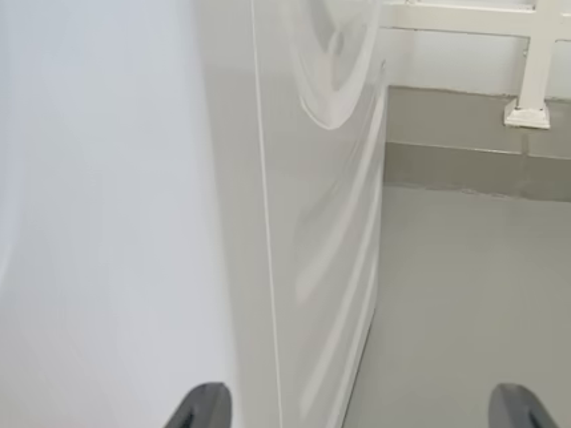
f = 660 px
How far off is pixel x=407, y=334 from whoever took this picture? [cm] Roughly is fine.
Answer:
76
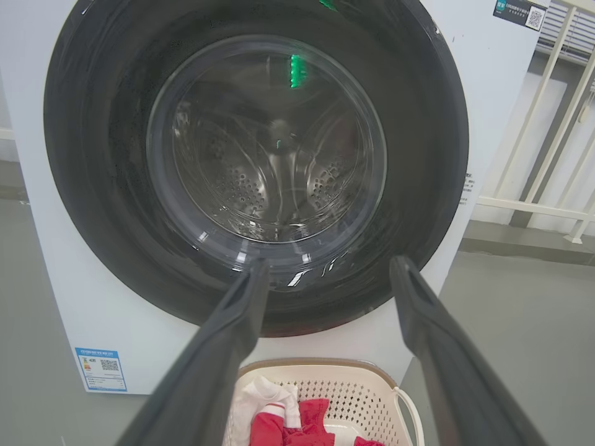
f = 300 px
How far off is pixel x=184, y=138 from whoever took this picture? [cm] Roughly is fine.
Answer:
42
